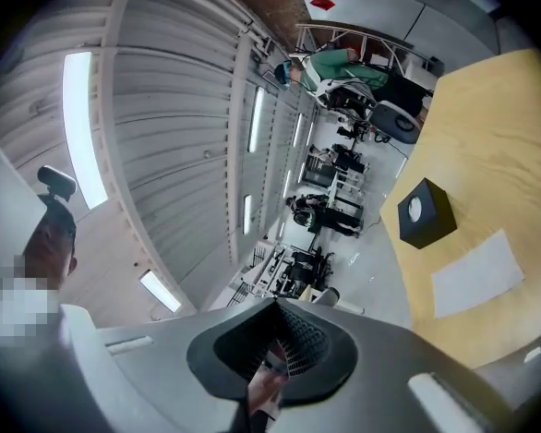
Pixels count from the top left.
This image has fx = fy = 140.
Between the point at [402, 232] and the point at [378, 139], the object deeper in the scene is the point at [378, 139].
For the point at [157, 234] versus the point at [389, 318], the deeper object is the point at [157, 234].
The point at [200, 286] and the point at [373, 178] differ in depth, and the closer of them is the point at [373, 178].
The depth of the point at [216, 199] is 2.7 metres.
